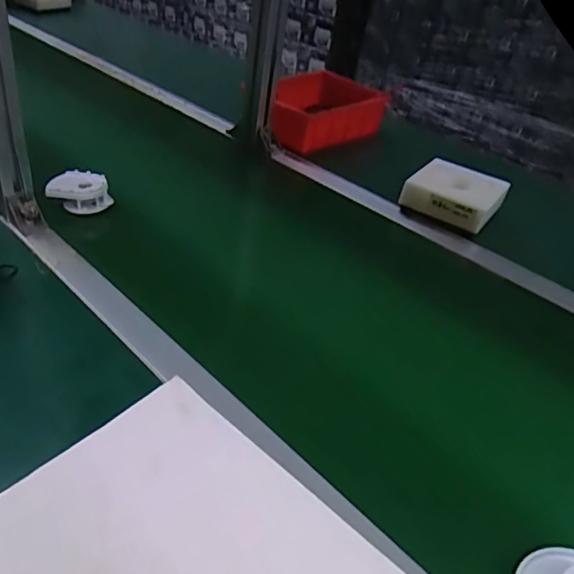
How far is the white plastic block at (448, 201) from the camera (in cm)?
79.6
